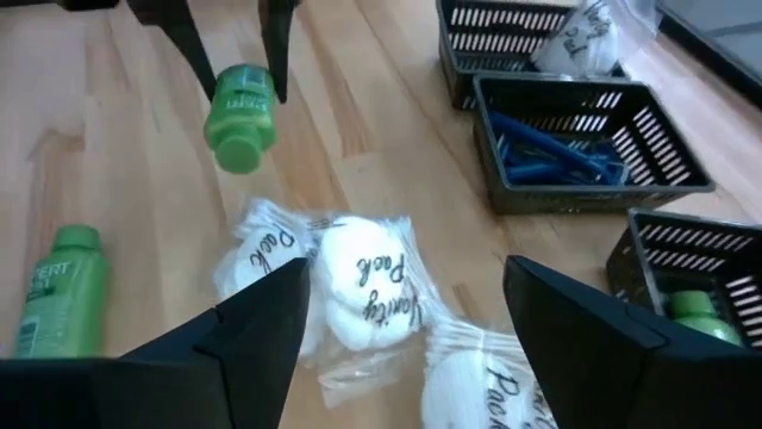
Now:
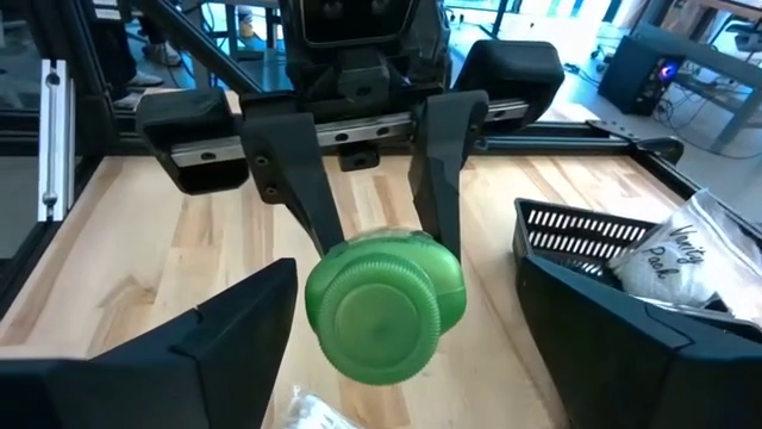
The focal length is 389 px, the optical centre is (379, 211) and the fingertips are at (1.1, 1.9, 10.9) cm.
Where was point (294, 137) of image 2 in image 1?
out of view
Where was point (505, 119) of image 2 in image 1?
out of view
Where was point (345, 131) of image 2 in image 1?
out of view
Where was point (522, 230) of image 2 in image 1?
[444, 35]
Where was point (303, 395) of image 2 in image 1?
[249, 197]
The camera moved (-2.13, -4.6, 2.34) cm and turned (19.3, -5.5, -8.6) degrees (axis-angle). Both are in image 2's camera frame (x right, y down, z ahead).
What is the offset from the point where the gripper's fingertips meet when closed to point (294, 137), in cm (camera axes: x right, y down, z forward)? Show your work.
Same point in image 1: out of view, so can't triangulate
Estimated depth ≈ 15.1 cm
Right of the camera = (x - centre x) * depth / focal length = (294 - 379) * 15.1 / 389 = -3.3 cm
Down from the camera = (y - centre y) * depth / focal length = (137 - 211) * 15.1 / 389 = -2.9 cm
From the fingertips = (right, down, depth) - fingertips = (-3.3, -2.9, 15.1) - (1.1, 1.9, 10.9) = (-4.4, -4.8, 4.2) cm
If I closed now, would that point be between the fingertips? no
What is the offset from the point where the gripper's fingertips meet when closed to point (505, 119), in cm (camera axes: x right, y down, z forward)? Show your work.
Same point in image 1: out of view, so can't triangulate
Estimated depth ≈ 19.7 cm
Right of the camera = (x - centre x) * depth / focal length = (505 - 379) * 19.7 / 389 = 6.4 cm
Down from the camera = (y - centre y) * depth / focal length = (119 - 211) * 19.7 / 389 = -4.7 cm
From the fingertips = (right, down, depth) - fingertips = (6.4, -4.7, 19.7) - (1.1, 1.9, 10.9) = (5.3, -6.6, 8.8) cm
If I closed now, would that point be between the fingertips? no
